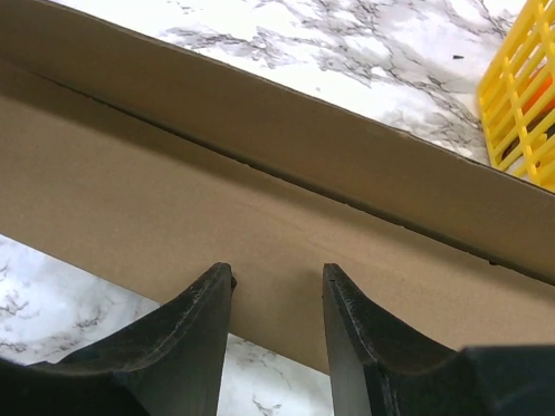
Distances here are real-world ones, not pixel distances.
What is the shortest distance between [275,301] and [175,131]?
2.81 inches

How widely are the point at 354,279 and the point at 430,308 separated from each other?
0.029 m

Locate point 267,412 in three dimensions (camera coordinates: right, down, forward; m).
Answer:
(-0.007, 0.144, 0.305)

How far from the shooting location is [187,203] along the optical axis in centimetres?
16.0

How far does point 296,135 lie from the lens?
130mm

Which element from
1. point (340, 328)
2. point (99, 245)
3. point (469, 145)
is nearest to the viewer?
point (340, 328)

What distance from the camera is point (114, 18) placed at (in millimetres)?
397

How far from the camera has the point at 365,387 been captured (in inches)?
2.40

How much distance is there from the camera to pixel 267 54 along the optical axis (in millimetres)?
395

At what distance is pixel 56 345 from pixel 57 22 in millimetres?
258

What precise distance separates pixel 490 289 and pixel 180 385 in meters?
0.120

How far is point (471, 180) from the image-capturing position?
0.118m

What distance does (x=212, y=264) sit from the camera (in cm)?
14.4

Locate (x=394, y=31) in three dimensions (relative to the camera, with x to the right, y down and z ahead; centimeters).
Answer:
(11.0, -16.6, 41.0)

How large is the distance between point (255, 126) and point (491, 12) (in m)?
0.399

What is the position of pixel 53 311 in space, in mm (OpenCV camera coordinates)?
(-162, 75, 319)

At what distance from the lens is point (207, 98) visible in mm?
131

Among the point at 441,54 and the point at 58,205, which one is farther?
the point at 441,54

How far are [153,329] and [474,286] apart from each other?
117 mm

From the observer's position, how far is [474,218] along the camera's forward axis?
0.136 meters

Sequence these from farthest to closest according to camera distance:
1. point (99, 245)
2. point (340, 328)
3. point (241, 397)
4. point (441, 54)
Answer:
point (441, 54), point (241, 397), point (99, 245), point (340, 328)

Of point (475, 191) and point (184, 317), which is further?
point (475, 191)

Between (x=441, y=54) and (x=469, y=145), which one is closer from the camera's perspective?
(x=469, y=145)
